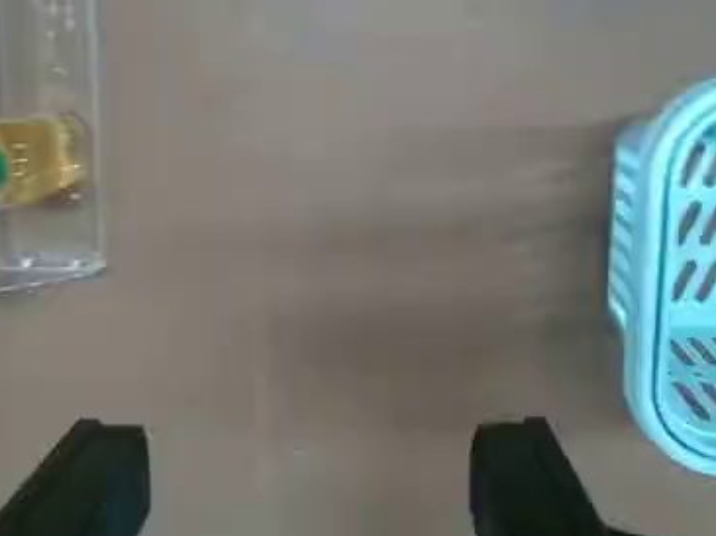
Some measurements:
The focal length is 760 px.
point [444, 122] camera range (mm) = 586
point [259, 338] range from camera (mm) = 635
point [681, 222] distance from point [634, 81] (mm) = 119
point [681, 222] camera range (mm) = 600
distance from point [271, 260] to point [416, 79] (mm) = 185
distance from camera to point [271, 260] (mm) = 618
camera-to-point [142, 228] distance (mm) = 614
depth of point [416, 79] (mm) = 578
